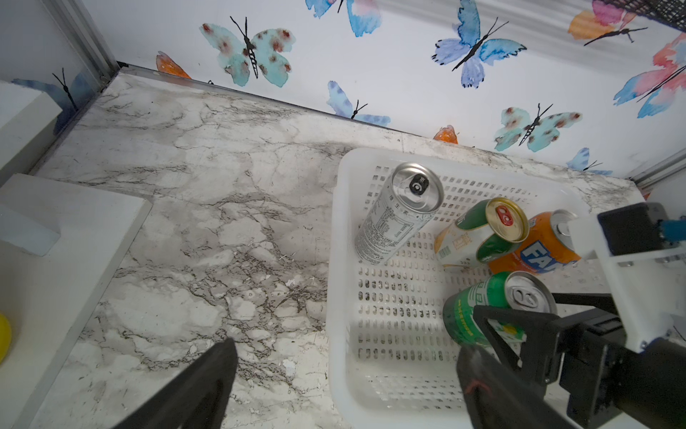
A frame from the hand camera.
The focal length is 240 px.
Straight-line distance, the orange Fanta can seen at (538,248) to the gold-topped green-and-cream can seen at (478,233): 8 cm.
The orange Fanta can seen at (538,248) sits 29 cm from the camera.
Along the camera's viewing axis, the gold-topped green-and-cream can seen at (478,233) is 28 cm out.
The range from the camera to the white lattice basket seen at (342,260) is 23 cm.
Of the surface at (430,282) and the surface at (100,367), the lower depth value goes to the surface at (100,367).
